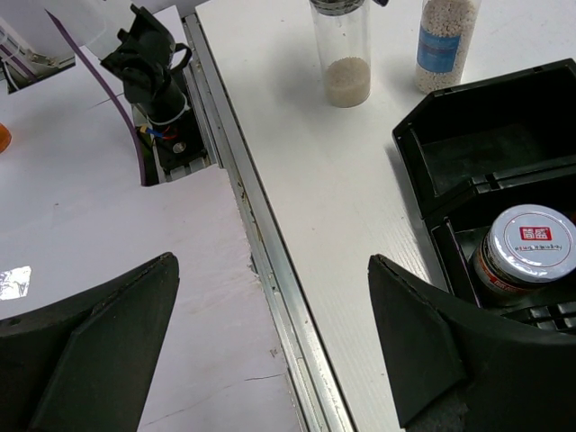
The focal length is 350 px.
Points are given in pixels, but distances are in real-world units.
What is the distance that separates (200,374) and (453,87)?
1.319ft

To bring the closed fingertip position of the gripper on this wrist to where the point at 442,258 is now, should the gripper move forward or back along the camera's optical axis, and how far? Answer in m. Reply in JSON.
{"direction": "forward", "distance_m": 0.186}

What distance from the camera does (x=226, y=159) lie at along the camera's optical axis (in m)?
0.501

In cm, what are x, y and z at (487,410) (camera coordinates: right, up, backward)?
(3.7, -3.5, -6.4)

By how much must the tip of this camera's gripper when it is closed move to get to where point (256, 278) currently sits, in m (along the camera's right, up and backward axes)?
(-0.029, -0.048, -0.252)

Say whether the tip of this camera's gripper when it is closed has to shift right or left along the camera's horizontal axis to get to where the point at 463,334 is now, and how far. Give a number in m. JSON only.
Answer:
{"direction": "right", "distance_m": 0.041}

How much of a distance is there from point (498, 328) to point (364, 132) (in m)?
0.419

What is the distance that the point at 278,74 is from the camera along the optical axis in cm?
54.8

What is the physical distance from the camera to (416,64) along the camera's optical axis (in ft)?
1.625

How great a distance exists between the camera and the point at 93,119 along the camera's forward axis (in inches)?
23.66

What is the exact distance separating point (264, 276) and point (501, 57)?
1.405ft

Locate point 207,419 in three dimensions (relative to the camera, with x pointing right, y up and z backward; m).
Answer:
(-0.080, -0.196, -0.346)

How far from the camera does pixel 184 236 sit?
450 mm

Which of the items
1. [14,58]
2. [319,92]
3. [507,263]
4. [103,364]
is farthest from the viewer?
[14,58]

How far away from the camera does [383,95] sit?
19.02 inches

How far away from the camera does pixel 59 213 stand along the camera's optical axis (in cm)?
52.0

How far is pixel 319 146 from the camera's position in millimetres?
469

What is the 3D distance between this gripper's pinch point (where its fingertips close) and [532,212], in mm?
234

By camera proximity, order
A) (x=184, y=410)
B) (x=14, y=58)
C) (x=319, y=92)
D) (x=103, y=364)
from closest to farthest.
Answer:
(x=103, y=364), (x=184, y=410), (x=319, y=92), (x=14, y=58)

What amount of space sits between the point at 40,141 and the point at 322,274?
553 millimetres

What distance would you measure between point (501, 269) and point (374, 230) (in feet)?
0.484

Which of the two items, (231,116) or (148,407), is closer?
(148,407)

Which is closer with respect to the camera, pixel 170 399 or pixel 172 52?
pixel 170 399

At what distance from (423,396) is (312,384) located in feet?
0.917

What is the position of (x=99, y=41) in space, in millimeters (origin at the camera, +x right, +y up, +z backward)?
(-217, 206, -399)

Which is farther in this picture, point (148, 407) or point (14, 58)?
point (14, 58)

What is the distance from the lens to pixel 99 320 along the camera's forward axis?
86mm
